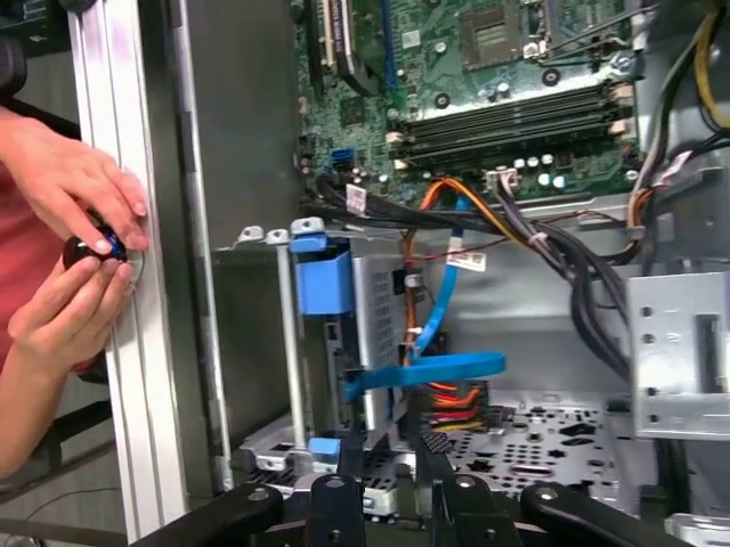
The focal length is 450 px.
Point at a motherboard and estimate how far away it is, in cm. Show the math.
Location: (483, 91)
Endpoints: (299, 102), (633, 102)
Apparent span = 633 − 299 = 334 px
Actual span ≈ 24.4 cm
Distance = focal length × actual span / apparent span = 450 × 24.4 / 334 = 32.9 cm
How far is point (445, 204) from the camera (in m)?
0.317
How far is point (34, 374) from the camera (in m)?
0.497
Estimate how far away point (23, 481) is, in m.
0.675
